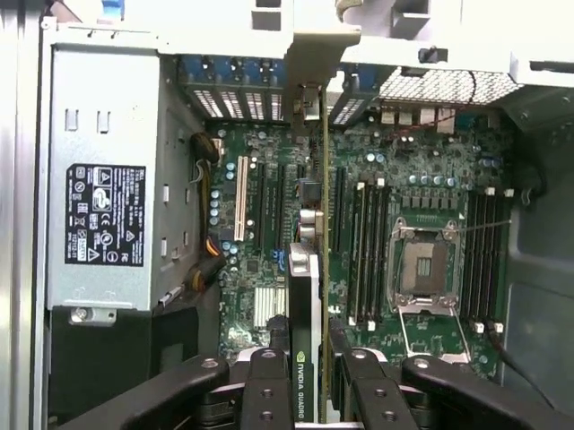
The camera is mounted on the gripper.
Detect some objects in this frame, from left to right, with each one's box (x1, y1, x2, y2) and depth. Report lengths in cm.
- black cable: [197, 159, 211, 249]; 35.3 cm
- green motherboard: [208, 114, 514, 377]; 37.6 cm
- metal cpu socket: [400, 238, 448, 295]; 37.8 cm
- black cable: [486, 322, 557, 409]; 36.2 cm

